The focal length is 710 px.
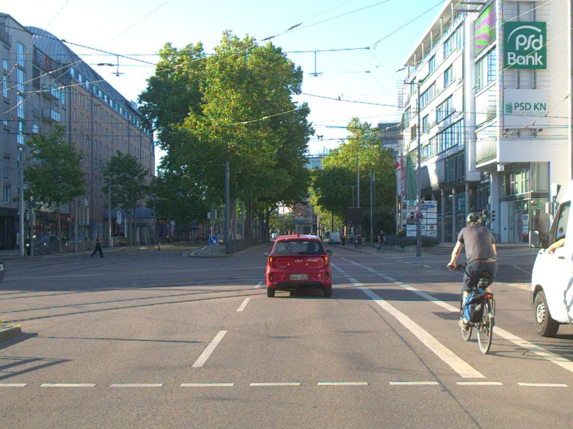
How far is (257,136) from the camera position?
5557 centimetres

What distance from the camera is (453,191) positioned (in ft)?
254

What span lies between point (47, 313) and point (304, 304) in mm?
5008

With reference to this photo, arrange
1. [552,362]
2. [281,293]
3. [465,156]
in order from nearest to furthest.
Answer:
1. [552,362]
2. [281,293]
3. [465,156]

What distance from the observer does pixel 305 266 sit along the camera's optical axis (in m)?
16.5

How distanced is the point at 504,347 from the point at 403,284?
10.8 meters

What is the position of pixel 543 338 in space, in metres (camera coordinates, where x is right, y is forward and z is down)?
(3.68, 9.91, 1.70)

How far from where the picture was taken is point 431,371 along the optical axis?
7.44 metres

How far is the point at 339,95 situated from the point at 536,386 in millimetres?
16022

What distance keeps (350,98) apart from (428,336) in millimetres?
13198

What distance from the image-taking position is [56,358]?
27.6ft

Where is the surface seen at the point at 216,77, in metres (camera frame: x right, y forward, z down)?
(-5.48, 56.31, -10.33)

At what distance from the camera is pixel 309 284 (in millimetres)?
16964

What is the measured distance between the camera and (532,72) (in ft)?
187

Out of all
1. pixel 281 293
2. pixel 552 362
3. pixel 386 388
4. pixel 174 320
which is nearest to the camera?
pixel 386 388

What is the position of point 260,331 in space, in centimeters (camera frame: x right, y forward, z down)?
(-38, 1048, 166)

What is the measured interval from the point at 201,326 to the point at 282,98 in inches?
2502

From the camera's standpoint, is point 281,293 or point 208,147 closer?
point 281,293

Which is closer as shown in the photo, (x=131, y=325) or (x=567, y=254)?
(x=567, y=254)

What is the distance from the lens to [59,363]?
8.05 metres

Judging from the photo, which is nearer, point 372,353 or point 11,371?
point 11,371

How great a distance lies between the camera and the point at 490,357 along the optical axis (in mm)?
8474

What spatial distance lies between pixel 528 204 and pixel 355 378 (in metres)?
53.9
